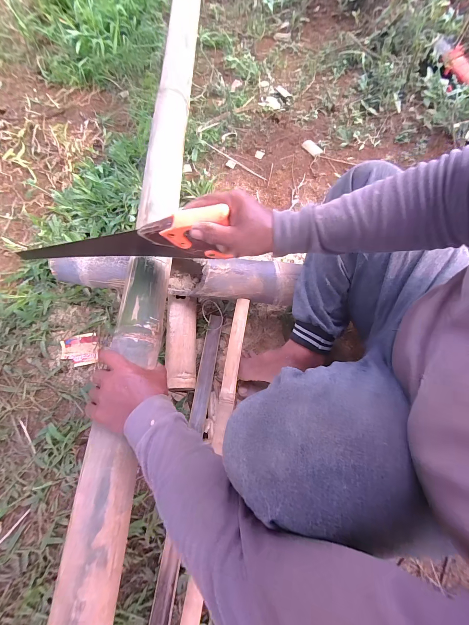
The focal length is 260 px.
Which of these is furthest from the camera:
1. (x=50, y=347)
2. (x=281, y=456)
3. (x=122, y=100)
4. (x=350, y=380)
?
(x=122, y=100)

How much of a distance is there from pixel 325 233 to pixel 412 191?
9.8 cm

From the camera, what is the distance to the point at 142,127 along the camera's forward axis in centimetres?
83.0

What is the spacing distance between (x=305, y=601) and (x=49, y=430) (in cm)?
62.1

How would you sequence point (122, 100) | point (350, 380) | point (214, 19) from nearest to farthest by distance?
point (350, 380), point (122, 100), point (214, 19)

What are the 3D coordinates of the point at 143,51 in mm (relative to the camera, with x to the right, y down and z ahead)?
(-340, -980, 961)

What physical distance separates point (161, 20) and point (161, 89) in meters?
0.835

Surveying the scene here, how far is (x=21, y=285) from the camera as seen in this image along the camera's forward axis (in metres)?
0.668

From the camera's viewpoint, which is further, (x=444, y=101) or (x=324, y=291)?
(x=444, y=101)

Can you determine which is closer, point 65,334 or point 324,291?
point 324,291

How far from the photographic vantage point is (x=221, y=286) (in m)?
0.557

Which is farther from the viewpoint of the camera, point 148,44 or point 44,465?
point 148,44

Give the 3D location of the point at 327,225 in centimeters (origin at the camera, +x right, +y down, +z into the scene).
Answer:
(11.5, -10.7, 31.7)

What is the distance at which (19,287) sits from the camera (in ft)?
2.186

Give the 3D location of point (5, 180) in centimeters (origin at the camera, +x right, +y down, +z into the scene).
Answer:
(-75.6, -43.8, 84.7)

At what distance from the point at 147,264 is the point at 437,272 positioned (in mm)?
475

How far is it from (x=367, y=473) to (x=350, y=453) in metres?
0.018

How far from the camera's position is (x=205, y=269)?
1.826ft

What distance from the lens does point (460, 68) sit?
0.846 metres

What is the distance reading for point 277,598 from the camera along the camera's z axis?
0.144 meters

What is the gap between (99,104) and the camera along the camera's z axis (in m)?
0.964

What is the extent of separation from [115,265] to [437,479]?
0.588m

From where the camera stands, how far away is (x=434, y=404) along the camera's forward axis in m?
0.200
